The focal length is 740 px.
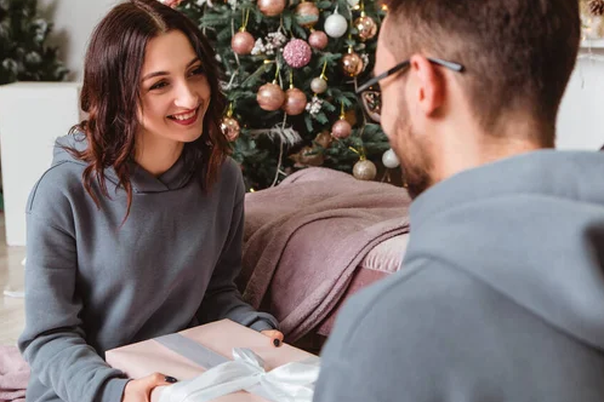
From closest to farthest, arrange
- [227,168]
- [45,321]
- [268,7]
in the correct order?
[45,321] < [227,168] < [268,7]

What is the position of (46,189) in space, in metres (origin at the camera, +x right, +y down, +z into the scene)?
(-0.48, -0.02, 1.38)

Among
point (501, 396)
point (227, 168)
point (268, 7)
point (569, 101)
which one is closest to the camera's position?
point (501, 396)

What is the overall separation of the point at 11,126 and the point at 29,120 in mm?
95

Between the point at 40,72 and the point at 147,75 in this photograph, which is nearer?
the point at 147,75

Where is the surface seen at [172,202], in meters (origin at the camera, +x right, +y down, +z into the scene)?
(-0.26, 0.00, 1.50)

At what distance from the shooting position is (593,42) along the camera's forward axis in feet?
9.32

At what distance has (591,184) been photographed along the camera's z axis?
0.63 metres

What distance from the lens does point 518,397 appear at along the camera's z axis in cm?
60

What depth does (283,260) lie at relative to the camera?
185cm

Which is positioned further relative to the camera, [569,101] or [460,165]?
[569,101]

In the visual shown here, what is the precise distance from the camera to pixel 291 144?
2.89m

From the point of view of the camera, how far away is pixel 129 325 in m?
1.47

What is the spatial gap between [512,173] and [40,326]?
101cm

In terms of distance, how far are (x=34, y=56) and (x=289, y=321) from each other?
275cm

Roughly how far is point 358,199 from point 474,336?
160 centimetres

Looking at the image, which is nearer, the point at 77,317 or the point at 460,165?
the point at 460,165

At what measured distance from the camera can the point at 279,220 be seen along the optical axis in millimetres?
1962

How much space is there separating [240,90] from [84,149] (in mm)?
1395

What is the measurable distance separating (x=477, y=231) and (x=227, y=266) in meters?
1.14

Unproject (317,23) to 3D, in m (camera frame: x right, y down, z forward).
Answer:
(0.06, -0.68, 2.84)

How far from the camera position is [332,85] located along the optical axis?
2.94 metres

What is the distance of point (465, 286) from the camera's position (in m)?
0.60
